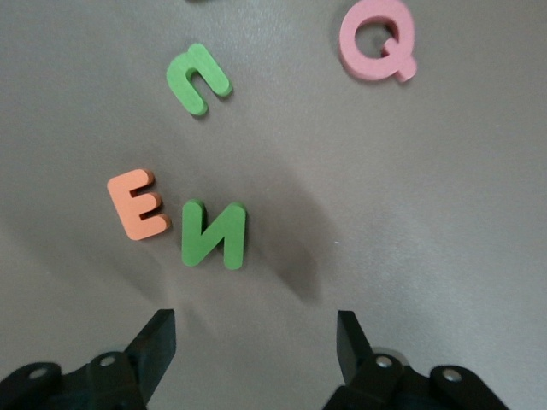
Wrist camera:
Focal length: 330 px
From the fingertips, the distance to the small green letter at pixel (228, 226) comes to 5.5 cm.
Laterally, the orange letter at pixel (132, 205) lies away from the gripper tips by 5.8 cm left.
